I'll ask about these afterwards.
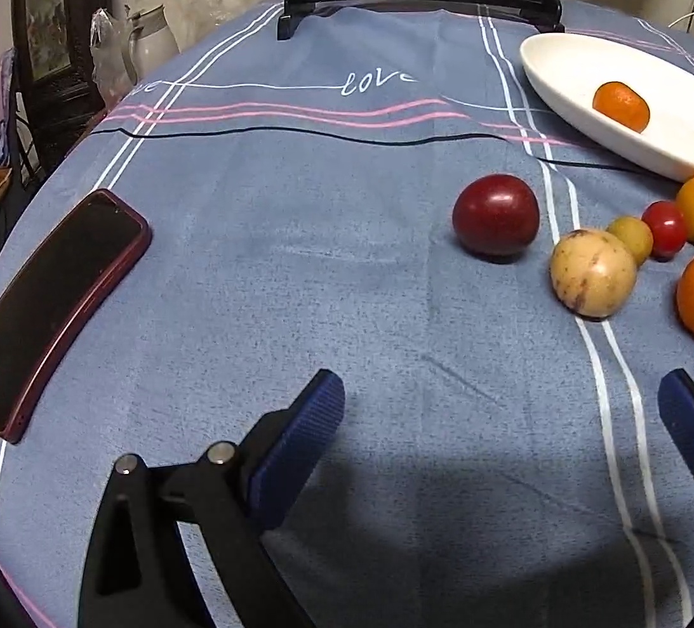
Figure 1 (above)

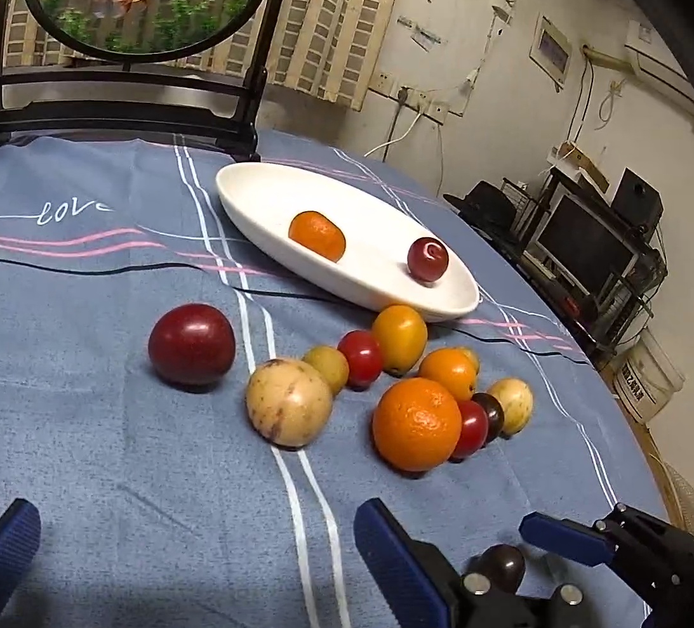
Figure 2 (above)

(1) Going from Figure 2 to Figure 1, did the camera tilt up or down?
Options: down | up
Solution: down
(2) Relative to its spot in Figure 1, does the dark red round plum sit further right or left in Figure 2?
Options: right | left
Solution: left
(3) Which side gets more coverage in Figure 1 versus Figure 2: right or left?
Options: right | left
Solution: left
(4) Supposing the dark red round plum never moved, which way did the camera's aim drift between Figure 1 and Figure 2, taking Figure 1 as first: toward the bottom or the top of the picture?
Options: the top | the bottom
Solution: the top
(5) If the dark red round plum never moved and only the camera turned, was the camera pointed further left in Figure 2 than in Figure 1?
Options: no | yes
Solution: no
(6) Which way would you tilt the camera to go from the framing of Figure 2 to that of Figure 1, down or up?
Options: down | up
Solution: down
